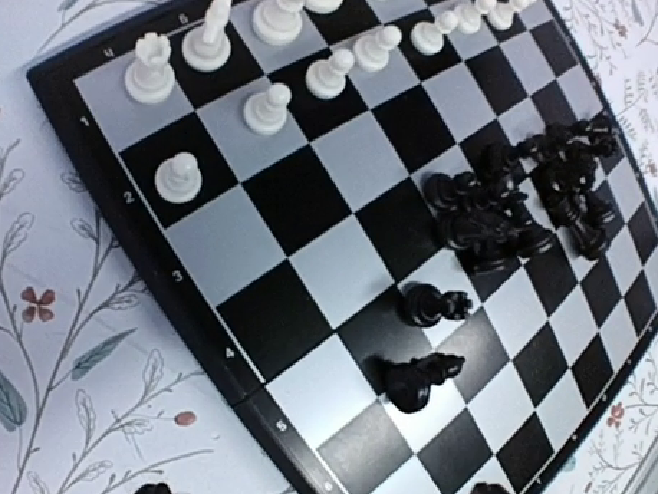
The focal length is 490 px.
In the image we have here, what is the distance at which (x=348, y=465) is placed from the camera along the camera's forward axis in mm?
175

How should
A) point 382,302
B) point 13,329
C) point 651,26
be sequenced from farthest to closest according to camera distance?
point 651,26, point 382,302, point 13,329

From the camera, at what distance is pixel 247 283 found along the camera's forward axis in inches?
6.61

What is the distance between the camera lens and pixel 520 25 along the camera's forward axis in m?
0.24

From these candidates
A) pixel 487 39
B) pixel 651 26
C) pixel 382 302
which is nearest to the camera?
pixel 382 302

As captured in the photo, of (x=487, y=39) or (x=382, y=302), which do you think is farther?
(x=487, y=39)

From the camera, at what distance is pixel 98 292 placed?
16.3 centimetres

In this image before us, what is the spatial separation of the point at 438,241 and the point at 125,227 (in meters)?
0.12

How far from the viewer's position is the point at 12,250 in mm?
151

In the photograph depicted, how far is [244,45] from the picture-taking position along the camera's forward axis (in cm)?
17.6

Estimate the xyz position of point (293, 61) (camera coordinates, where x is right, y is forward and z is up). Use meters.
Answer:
(-0.014, 0.184, 0.073)

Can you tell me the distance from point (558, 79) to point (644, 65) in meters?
0.16

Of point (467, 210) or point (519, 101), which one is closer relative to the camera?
point (467, 210)

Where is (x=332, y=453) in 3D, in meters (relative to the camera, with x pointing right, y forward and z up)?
(0.002, 0.173, -0.077)

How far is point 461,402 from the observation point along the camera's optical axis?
0.20 meters

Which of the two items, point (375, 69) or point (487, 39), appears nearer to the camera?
point (375, 69)

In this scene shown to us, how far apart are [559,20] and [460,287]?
18.8cm

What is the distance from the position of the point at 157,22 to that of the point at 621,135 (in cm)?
27.1

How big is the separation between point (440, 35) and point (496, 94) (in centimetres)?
4.2

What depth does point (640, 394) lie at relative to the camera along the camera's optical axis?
10.91 inches

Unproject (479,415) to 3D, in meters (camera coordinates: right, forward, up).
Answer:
(0.066, 0.200, -0.074)

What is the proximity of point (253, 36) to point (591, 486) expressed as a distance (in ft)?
1.02

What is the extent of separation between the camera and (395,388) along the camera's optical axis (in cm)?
18.1
